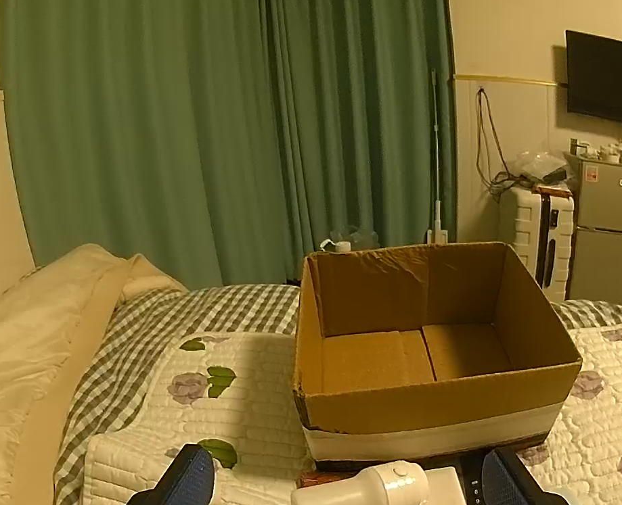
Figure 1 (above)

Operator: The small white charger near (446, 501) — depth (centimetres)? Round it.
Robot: 26
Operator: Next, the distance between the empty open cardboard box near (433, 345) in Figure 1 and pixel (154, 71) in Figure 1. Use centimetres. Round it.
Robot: 125
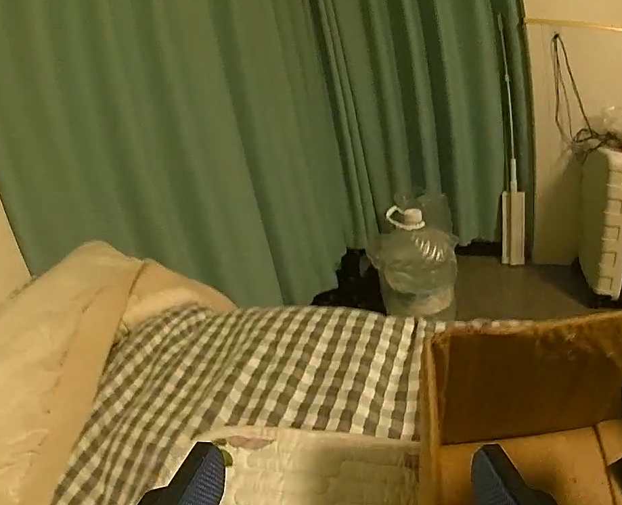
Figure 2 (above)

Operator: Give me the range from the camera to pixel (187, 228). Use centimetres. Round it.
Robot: 114
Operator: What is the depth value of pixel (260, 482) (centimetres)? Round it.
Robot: 23
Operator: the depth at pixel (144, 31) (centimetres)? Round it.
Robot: 93
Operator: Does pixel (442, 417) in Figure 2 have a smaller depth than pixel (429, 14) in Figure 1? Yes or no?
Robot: yes
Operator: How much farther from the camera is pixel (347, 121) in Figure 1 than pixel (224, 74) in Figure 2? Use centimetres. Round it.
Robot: 85
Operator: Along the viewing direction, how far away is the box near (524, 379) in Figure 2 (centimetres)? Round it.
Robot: 19
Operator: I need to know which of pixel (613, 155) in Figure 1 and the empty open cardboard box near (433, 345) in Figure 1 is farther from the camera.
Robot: pixel (613, 155) in Figure 1
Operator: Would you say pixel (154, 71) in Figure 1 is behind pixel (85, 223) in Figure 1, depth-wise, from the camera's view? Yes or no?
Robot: yes
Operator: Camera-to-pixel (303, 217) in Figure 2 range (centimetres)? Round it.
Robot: 164
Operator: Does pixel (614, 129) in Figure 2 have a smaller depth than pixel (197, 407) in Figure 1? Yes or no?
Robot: no
